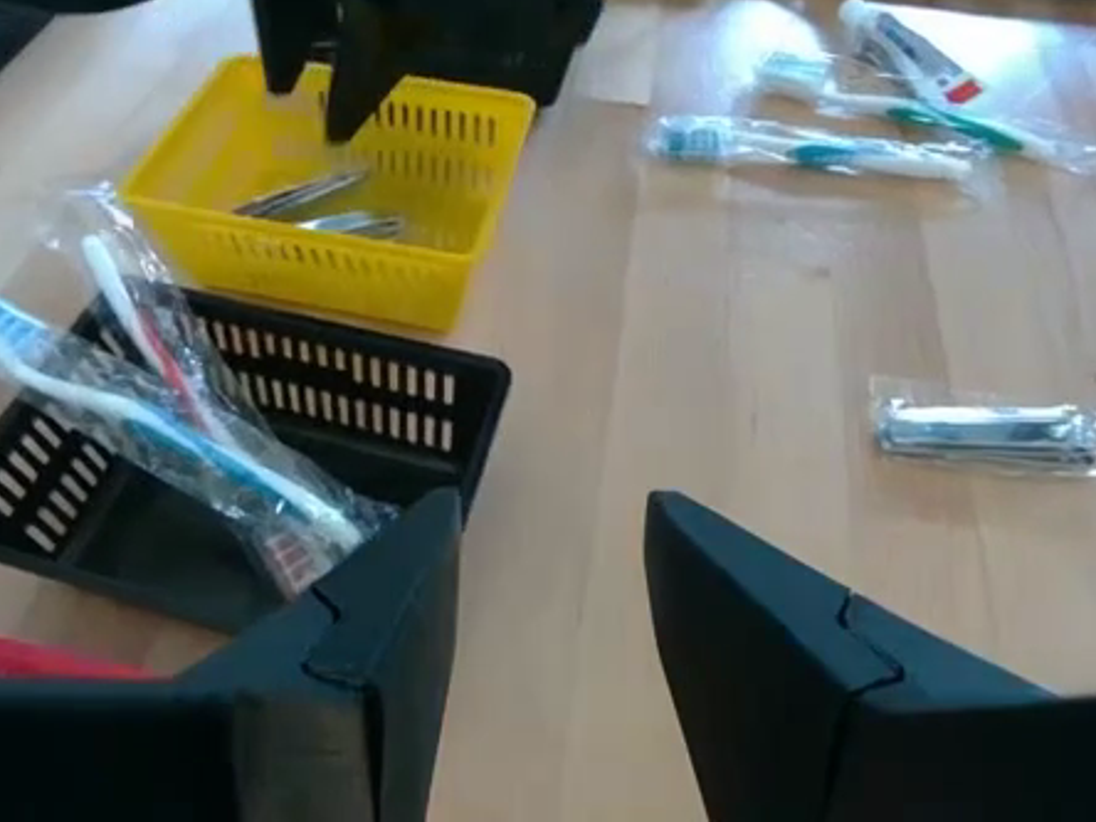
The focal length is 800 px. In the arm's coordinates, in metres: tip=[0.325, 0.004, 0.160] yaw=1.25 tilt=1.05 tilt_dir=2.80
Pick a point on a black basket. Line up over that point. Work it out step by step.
Black basket: pixel (178, 556)
Where the gripper would land: (494, 810)
Error right in the image ~ -0.112 m
Error up in the image ~ 0.080 m
Image right, in the arm's axes = (cos(yaw), sin(yaw)) = (cos(1.25), sin(1.25)) = (0.315, 0.949)
Image up, in the arm's axes = (-sin(yaw), cos(yaw)) = (-0.949, 0.315)
Move = error right * image right + error up * image up = -0.112 * (0.315, 0.949) + 0.080 * (-0.949, 0.315) = (-0.111, -0.081) m
Goal = tip + move = (0.325, 0.004) + (-0.111, -0.081) = (0.214, -0.077) m
Length of the move = sqrt((-0.111)**2 + (-0.081)**2) = 0.137 m
Lined up to begin with (within 0.02 m)? 0.137 >= 0.02, so no
